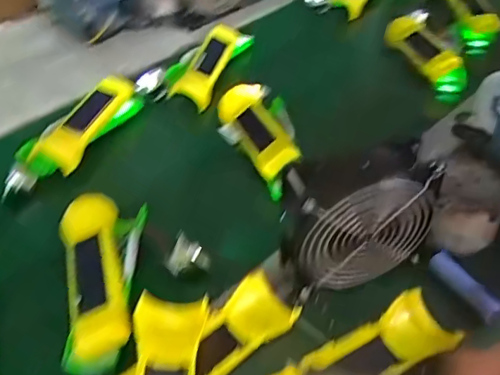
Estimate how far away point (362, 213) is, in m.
0.392
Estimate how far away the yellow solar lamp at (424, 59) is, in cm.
74.2
